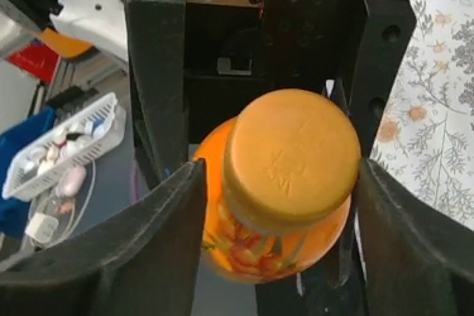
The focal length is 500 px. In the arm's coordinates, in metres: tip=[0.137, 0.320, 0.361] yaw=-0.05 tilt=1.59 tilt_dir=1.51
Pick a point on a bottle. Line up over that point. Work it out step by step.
Bottle: pixel (283, 158)
Going straight down, the gripper lands at: (281, 170)
Offset right in the image ≈ 0.006 m
Offset up in the image ≈ -0.004 m
Image right, in the arm's axes = (cos(yaw), sin(yaw)) = (cos(-0.05), sin(-0.05)) = (0.999, -0.050)
Image up, in the arm's axes = (-sin(yaw), cos(yaw)) = (0.050, 0.999)
Move = offset right × image right + offset up × image up = 0.006 × (0.999, -0.050) + (-0.004) × (0.050, 0.999) = (0.006, -0.004) m
Goal = tip + move = (0.137, 0.320) + (0.006, -0.004) = (0.143, 0.316) m
Distance to move = √(0.006² + (-0.004)²) = 0.007 m
Already lined up (within 0.02 m)? 0.007 < 0.02, so yes
